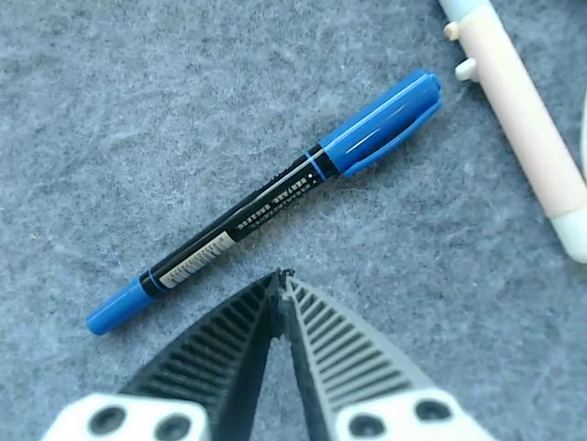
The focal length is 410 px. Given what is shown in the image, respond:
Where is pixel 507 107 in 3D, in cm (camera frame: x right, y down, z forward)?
(6.6, -3.5, 12.8)

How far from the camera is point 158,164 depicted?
0.494 feet

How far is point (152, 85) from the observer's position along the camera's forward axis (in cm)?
15.4

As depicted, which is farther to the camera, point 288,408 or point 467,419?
point 288,408

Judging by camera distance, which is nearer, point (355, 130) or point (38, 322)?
point (355, 130)

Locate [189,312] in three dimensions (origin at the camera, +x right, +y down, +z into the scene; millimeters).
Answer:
(-36, 32, 144)

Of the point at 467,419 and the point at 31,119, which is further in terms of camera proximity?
the point at 31,119

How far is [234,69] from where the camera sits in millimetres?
149

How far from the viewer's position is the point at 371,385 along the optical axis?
0.08 meters

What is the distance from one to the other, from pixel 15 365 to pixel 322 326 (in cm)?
12.5

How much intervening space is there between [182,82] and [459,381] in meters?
0.14

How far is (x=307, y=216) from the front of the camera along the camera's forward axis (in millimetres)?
140

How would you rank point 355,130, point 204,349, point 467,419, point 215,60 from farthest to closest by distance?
point 215,60 > point 355,130 > point 204,349 > point 467,419

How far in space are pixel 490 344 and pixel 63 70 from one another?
0.591 feet

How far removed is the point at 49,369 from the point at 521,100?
0.603 feet

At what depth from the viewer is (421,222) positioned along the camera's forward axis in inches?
5.23

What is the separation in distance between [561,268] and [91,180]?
16.1 centimetres

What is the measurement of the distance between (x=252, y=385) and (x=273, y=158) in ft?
0.24

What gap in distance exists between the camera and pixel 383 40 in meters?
0.14

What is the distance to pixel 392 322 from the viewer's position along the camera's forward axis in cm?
13.2

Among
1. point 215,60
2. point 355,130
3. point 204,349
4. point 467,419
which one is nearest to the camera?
point 467,419

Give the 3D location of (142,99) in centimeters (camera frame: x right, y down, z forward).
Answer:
(-5.5, -4.5, 15.4)

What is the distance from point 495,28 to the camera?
5.05 inches
